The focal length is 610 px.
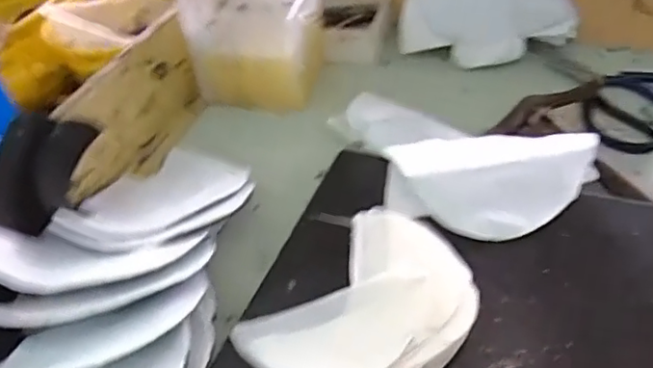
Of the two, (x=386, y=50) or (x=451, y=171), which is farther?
(x=386, y=50)

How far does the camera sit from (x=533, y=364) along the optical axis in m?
0.41

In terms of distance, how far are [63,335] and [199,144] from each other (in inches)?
11.00

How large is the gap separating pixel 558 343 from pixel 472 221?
0.12 meters

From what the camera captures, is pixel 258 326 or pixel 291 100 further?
pixel 291 100

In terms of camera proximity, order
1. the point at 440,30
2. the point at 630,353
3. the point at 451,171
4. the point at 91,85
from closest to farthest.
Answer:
the point at 630,353, the point at 451,171, the point at 91,85, the point at 440,30

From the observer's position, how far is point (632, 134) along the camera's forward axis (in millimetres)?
592

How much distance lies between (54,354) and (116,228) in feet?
0.41

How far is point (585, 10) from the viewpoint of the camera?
0.68 metres

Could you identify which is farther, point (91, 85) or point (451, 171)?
point (91, 85)

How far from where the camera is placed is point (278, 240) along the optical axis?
1.847 feet

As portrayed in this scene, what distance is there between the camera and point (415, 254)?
0.46 m

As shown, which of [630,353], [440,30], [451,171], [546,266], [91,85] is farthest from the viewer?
[440,30]

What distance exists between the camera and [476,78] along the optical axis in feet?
2.26

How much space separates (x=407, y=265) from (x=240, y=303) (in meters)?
0.16

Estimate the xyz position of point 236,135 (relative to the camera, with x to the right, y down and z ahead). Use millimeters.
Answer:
(-97, -53, 672)

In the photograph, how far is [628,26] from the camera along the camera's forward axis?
68.6cm

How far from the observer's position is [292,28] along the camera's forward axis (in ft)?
2.13

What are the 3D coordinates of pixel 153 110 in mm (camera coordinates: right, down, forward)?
(-183, -78, 665)

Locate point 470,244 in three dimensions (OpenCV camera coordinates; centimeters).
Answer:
(11.6, 4.8, 48.4)

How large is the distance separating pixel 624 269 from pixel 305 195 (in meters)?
0.30

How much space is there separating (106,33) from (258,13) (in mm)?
1309

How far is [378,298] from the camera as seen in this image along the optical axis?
0.44 meters
